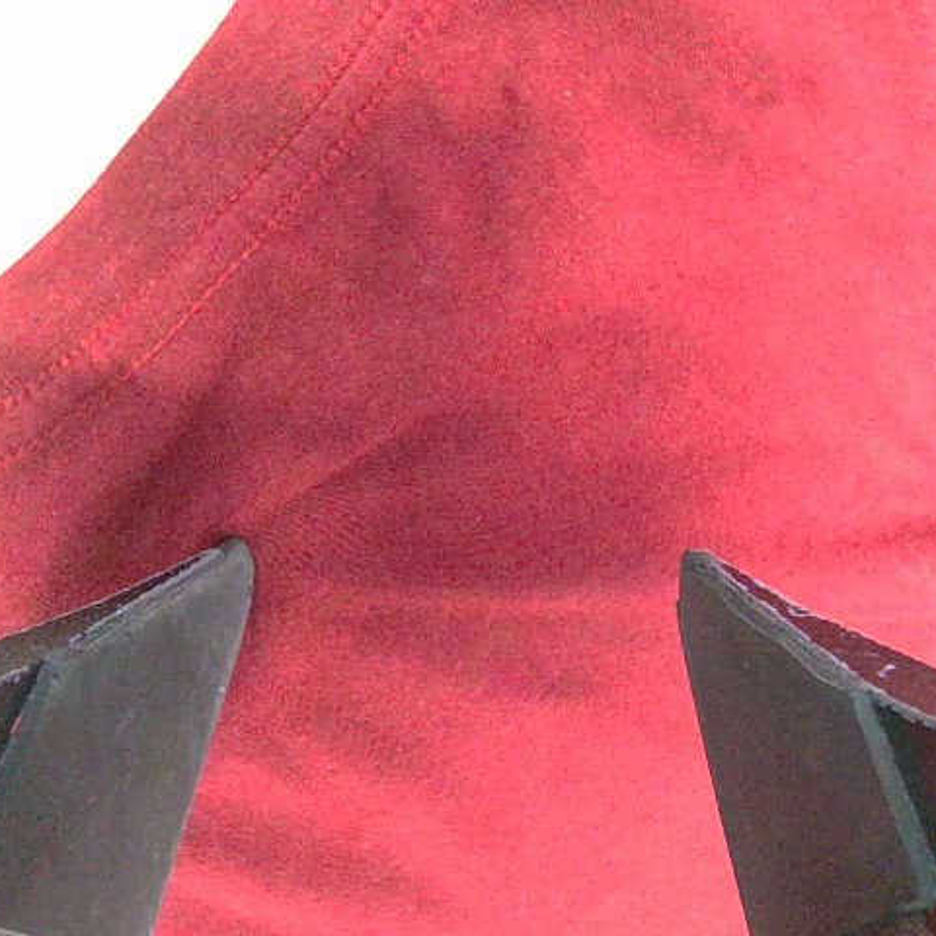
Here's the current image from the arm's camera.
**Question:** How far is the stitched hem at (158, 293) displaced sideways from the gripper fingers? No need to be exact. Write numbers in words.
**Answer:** Left by two inches.

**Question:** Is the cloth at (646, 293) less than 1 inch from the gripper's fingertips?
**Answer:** No.

